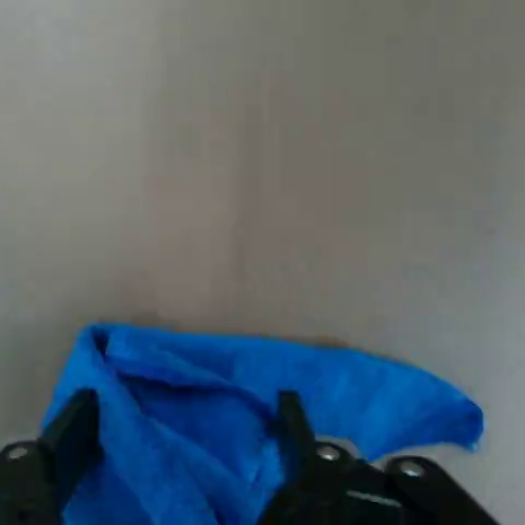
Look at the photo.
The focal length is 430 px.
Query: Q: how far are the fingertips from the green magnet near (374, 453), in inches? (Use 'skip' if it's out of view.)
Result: skip
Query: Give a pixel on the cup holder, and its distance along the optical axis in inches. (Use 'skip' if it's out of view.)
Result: skip
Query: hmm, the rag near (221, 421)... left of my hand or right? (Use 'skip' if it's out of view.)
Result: Right.
